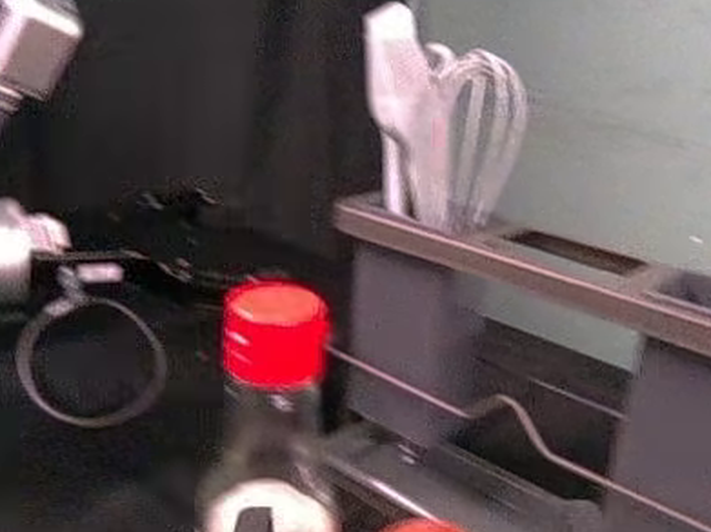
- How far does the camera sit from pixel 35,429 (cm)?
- 43.6 centimetres.
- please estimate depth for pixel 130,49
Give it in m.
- 0.822 metres.
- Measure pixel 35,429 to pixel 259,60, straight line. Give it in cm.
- 60.5 centimetres.
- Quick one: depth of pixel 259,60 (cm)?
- 91.6 centimetres.
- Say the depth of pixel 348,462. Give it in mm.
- 414 millimetres.
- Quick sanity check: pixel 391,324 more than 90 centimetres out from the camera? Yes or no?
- No.
